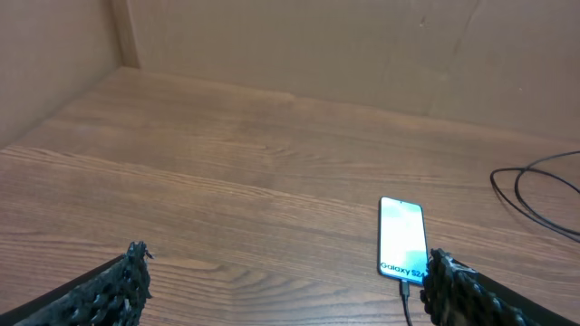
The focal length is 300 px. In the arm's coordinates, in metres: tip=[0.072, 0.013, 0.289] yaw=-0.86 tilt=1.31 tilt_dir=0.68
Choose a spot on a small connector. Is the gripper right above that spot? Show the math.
Small connector: at (404, 289)
Going straight down, the gripper lands: below the image
Gap right in the image ≈ 0.204 m
Gap up in the image ≈ 0.146 m
Image right, in the arm's axes = (cos(yaw), sin(yaw)) = (cos(-0.86), sin(-0.86)) = (0.652, -0.758)
Image up, in the arm's axes = (-sin(yaw), cos(yaw)) = (0.758, 0.652)
Move = gap right × image right + gap up × image up = 0.204 × (0.652, -0.758) + 0.146 × (0.758, 0.652) = (0.244, -0.059) m
New position = tip + move = (0.072, 0.013) + (0.244, -0.059) = (0.316, -0.046) m
Length of the move = √(0.244² + (-0.059)²) = 0.251 m
Lined up (within 0.02 m)? 0.251 ≥ 0.02, so no
